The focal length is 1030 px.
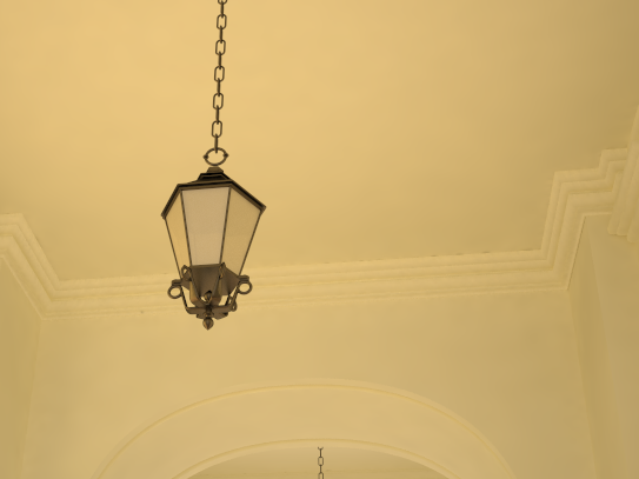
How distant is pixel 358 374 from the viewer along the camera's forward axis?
8328mm

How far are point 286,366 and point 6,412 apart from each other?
7.51 ft

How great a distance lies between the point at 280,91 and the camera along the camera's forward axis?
23.1 ft

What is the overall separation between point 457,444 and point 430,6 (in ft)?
12.2

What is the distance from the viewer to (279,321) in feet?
28.5

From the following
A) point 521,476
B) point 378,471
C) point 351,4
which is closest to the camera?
point 351,4

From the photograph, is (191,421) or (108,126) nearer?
(108,126)

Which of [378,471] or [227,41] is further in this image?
[378,471]

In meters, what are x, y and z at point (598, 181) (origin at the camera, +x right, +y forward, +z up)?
(2.00, 7.78, 0.40)

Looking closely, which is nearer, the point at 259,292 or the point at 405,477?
the point at 259,292

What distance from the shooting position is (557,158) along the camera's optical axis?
25.2ft

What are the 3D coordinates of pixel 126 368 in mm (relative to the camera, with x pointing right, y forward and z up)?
(-1626, 8537, -1086)

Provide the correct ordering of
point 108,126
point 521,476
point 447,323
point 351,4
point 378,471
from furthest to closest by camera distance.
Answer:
point 378,471 > point 447,323 > point 521,476 > point 108,126 > point 351,4

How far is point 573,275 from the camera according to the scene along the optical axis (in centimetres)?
836

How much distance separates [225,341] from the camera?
861cm

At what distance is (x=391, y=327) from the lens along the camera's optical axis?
8558 millimetres

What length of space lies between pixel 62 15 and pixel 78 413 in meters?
3.42

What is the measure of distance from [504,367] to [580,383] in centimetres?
58

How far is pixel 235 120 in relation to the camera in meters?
7.26

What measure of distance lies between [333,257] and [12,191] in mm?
2656

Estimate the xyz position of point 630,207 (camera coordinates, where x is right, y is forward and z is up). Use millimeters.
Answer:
(2101, 7323, 197)

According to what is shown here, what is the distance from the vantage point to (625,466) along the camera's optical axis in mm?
6722

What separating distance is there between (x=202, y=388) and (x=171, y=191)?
1677 millimetres
